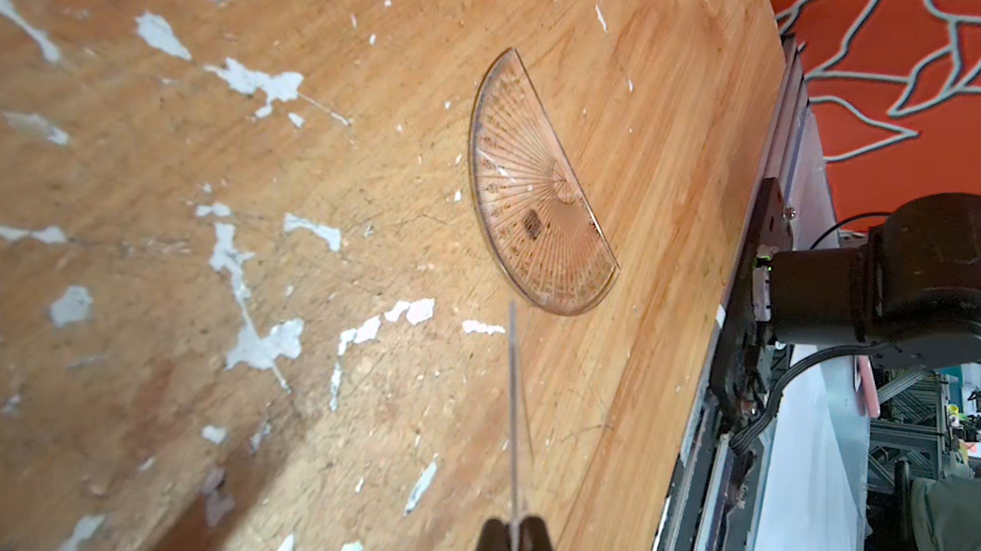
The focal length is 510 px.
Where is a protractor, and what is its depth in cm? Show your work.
Pixel: (537, 219)
Opposite edges: (478, 94), (581, 312)
Size in the image = √((581 - 478)² + (312 - 94)²) = 241 px
Physical size ≈ 8.7 cm
Depth = focal length · physical size / size in the image = 510 · 8.7 / 241 = 18.4 cm
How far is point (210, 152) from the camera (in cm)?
10.6
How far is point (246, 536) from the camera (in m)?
0.106
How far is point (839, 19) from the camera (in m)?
0.509
